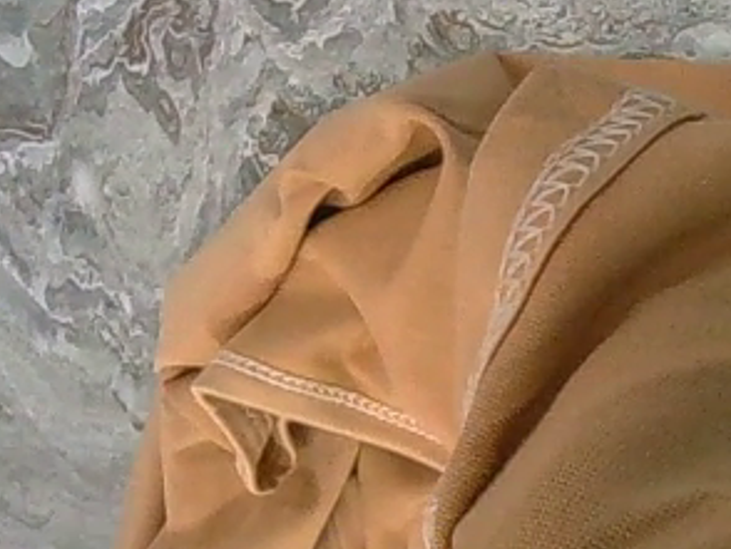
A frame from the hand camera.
Q: Length of the straight line joining the surface at 239,185 and the surface at 172,108? (Unit: cm)
A: Roughly 4.1 cm in a straight line.
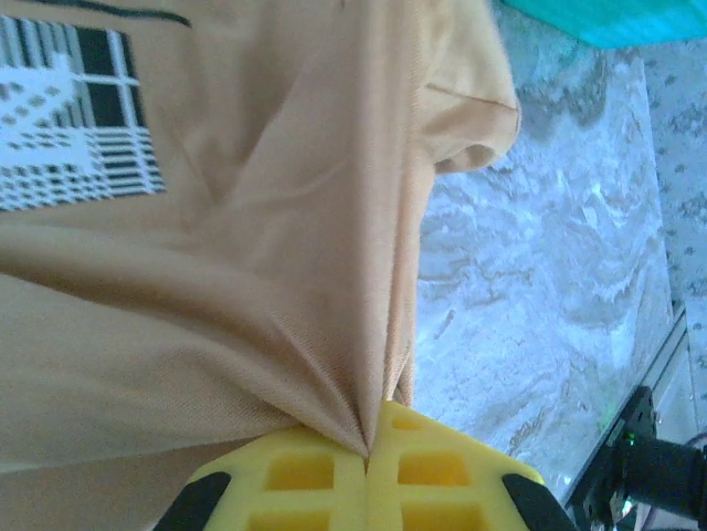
Q: Length of the straight line joining the surface at 11,379 and the surface at 519,210? (Unit: cm)
A: Roughly 30.1 cm in a straight line.
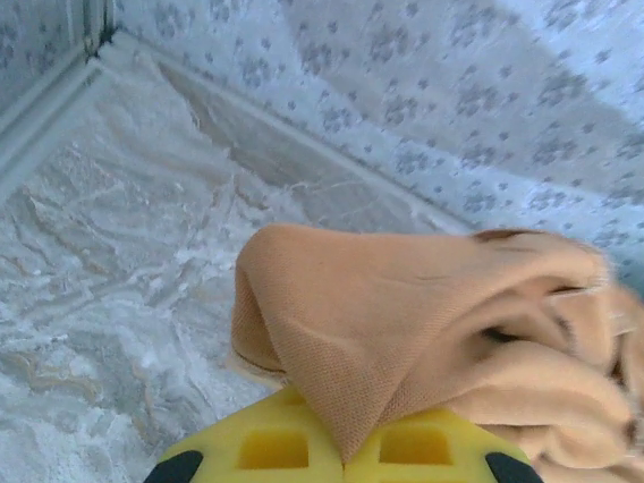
Q: Length of the straight line joining the surface at 74,308 and the surface at 615,200? (Unit: cm)
A: Roughly 61.2 cm in a straight line.
